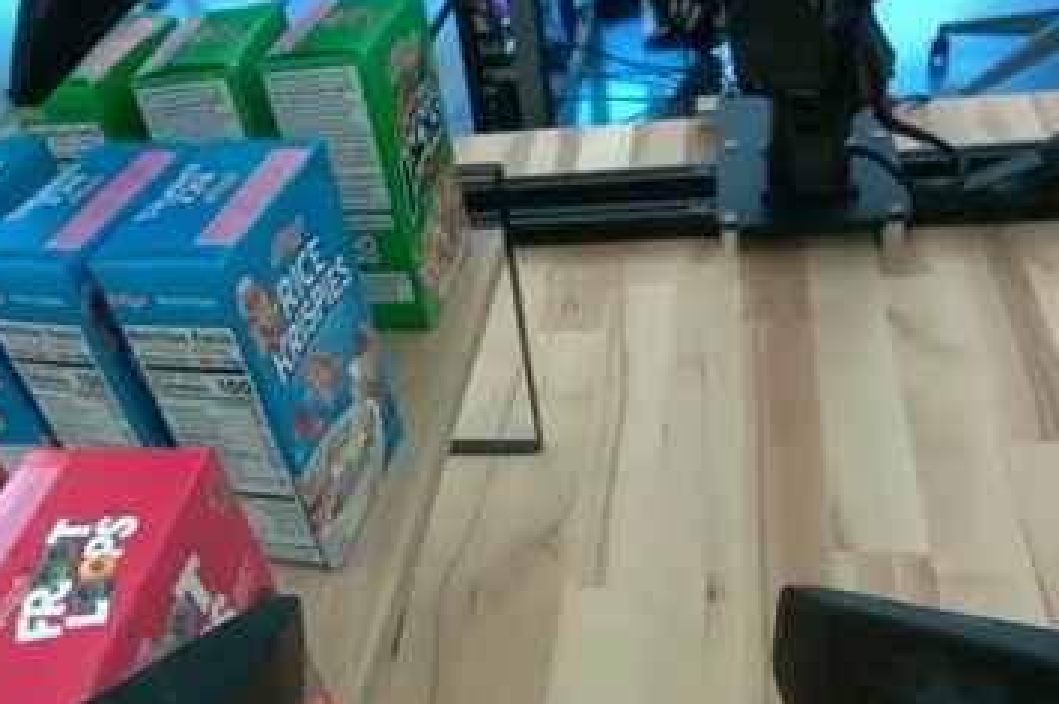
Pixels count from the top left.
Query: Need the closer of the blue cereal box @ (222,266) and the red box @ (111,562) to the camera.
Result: the red box
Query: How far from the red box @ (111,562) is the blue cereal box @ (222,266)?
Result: approximately 10.4 centimeters
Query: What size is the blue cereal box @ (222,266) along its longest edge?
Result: approximately 13.5 centimeters
